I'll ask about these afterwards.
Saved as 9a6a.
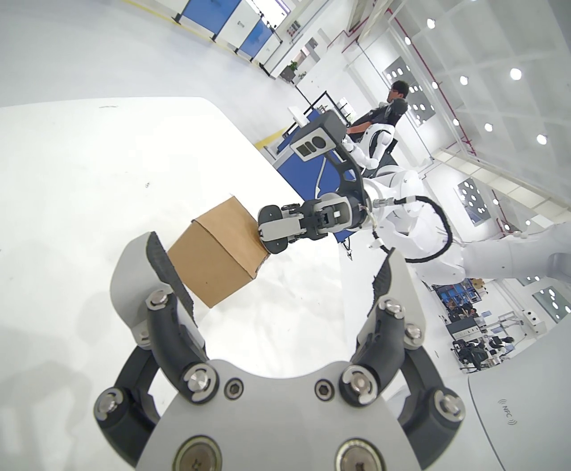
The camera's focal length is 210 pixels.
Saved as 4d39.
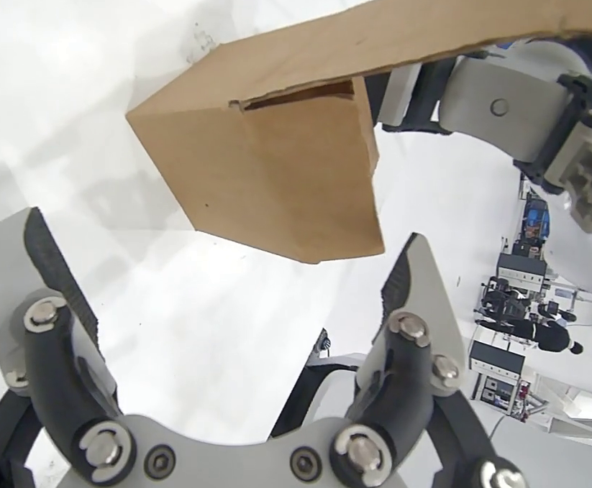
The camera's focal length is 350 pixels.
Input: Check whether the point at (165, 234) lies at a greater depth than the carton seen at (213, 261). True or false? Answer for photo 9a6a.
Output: True.
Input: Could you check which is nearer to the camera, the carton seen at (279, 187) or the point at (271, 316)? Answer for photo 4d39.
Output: The carton seen at (279, 187).
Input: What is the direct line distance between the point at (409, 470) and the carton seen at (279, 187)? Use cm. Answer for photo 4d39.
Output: ~38.9 cm.
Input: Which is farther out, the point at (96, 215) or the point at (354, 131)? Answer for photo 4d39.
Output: The point at (96, 215).
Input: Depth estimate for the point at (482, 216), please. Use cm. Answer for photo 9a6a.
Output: ~571.4 cm.
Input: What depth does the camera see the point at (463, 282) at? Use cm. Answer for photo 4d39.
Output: ~479.1 cm.
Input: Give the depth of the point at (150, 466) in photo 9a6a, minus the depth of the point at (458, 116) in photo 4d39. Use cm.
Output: -15.3 cm.
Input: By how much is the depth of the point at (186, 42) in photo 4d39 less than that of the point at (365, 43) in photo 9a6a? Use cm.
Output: 540.7 cm.
